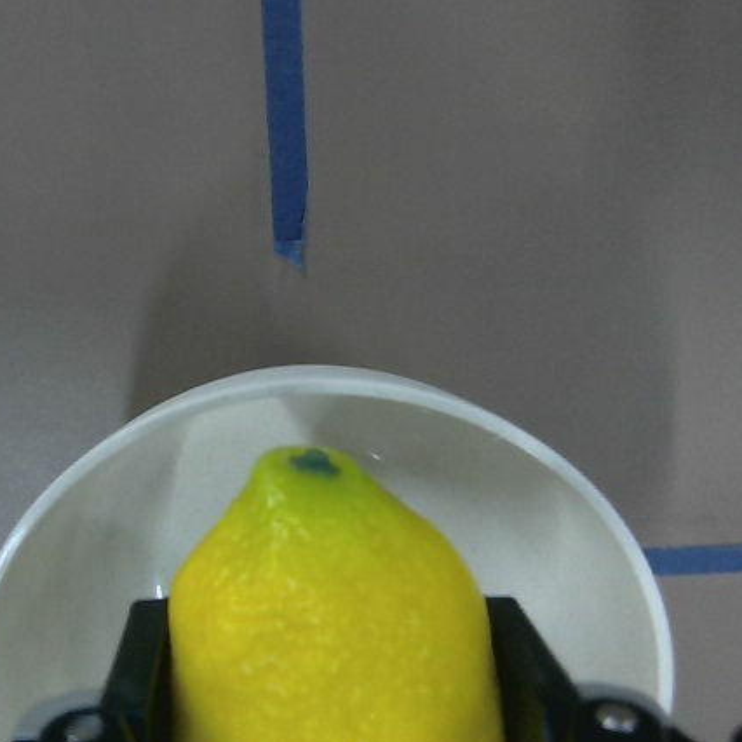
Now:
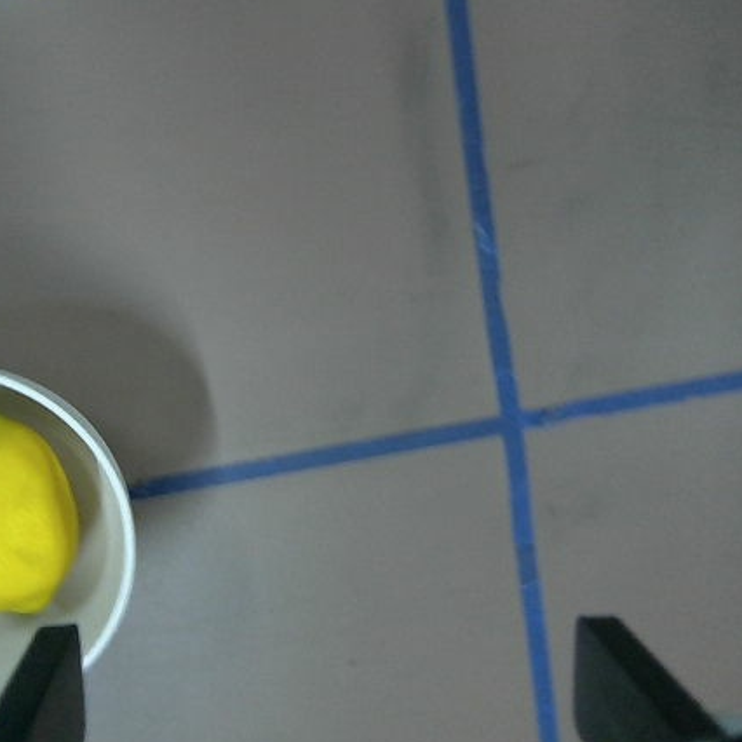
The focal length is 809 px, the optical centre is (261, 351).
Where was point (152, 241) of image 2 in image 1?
[649, 168]
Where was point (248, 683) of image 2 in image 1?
out of view
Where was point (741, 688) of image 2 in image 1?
out of view
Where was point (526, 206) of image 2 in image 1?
out of view
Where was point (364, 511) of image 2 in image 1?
out of view
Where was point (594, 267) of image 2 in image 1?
out of view
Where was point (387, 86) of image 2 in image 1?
out of view
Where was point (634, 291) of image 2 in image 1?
out of view
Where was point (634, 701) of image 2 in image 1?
on the gripper
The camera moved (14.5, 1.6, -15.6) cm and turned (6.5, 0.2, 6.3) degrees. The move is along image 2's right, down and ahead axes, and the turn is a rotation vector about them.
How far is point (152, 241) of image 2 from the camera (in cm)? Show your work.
Same point in image 1: (649, 168)
Lens distortion: small
Corrected for the turn = (649, 168) rotated by (-6.5, -0.2, -6.3) degrees = (620, 222)
Disparity in x = 620 - 152 = 468 px
Pixels from centre = 620 - 261 = 359 px
Depth = (focal length * move right - pixels from centre * move ahead) / disparity = (809 * 14.5 - 359 * (-15.6)) / 468 = (11730.5 - (-5600.4)) / 468 = 17330.9 / 468 = 37.0 cm
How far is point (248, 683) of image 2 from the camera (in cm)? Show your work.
Same point in image 1: out of view, so can't triangulate
Depth by eye ~ 41.0 cm
